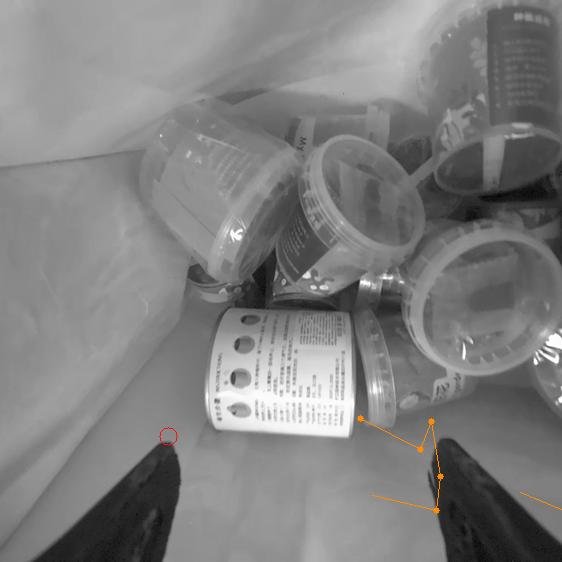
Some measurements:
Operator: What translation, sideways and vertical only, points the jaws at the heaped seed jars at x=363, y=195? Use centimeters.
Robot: right by 2.8 centimetres / up by 5.2 centimetres
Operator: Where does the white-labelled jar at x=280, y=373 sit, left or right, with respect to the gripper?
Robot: left
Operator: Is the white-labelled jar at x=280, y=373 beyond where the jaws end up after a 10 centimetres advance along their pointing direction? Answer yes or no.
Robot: no
